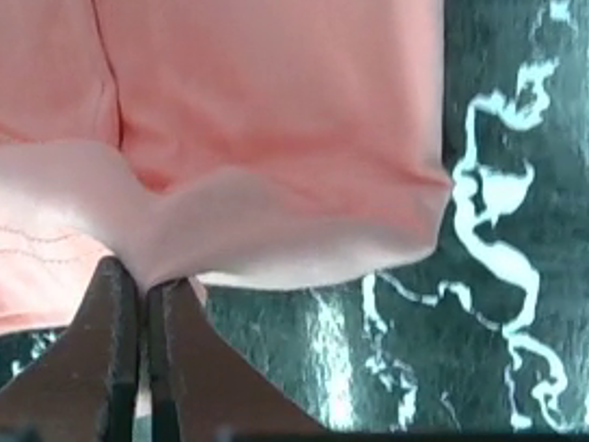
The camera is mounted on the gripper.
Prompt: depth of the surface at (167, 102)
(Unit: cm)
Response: 27.9

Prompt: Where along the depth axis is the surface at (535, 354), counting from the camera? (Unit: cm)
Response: 30.5

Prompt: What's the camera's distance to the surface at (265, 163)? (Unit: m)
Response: 0.277

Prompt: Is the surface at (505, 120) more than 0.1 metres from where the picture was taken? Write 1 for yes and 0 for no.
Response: 1

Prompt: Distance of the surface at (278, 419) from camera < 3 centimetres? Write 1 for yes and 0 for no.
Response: 0

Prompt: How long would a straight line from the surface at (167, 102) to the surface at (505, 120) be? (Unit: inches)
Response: 4.1

